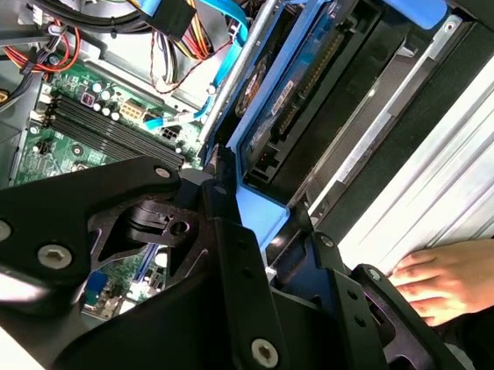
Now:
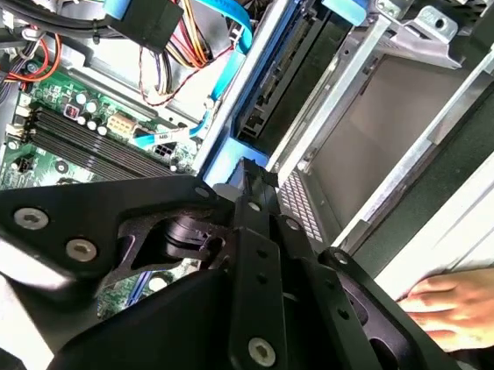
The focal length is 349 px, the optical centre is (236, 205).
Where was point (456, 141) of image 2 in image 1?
[410, 113]
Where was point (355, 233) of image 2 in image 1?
[333, 192]
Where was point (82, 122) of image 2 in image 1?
[98, 108]
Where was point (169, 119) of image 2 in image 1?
[175, 107]
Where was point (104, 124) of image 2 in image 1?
[117, 111]
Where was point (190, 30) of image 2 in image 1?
[195, 26]
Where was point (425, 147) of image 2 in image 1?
[386, 119]
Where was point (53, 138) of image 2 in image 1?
[71, 123]
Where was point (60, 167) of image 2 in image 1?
[76, 150]
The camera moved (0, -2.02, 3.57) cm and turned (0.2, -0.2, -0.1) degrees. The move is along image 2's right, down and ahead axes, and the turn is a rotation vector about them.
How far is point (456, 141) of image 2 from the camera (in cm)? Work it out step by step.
Match in image 1: (410, 113)
Lens distortion: small
With the camera's turn undone = (410, 113) rotated by (-0.2, 0.2, 0.1) degrees = (412, 114)
Shift in x = 412 - 456 = -44 px
Pixels from centre = 412 - 236 = 176 px
Depth = (focal length * move right - pixels from centre * move ahead) / shift = (349 * 0 - 176 * 3.57) / (-44) = (0 - 628.32) / (-44) = -628.32 / (-44) = 14.3 cm
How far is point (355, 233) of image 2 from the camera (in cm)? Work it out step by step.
Match in image 1: (333, 192)
Lens distortion: small
With the camera's turn undone = (333, 192) rotated by (-0.2, 0.2, 0.1) degrees = (334, 193)
Shift in y = 193 - 233 = -40 px
Pixels from centre = 193 - 205 = -12 px
Depth = (focal length * move down - pixels from centre * move ahead) / shift = (349 * (-2.02) - (-12) * 3.57) / (-40) = (-704.98 - (-42.84)) / (-40) = -662.14 / (-40) = 16.6 cm
